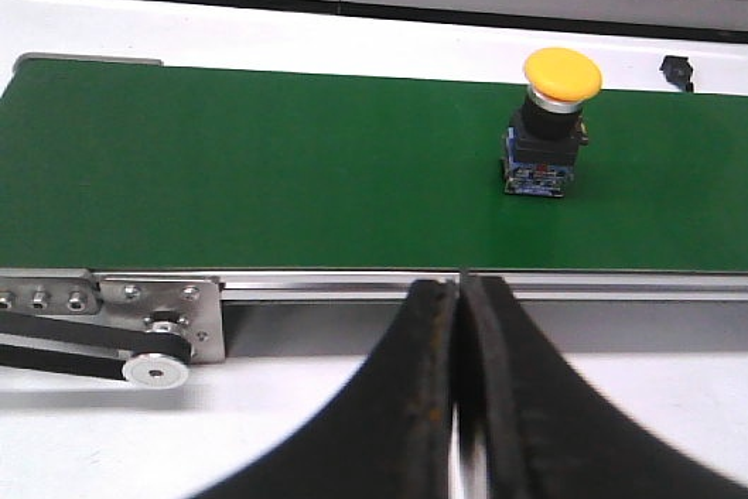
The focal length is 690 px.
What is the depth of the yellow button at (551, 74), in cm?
32.7
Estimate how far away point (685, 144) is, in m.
0.421
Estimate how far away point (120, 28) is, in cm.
54.2
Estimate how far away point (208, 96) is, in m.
0.395
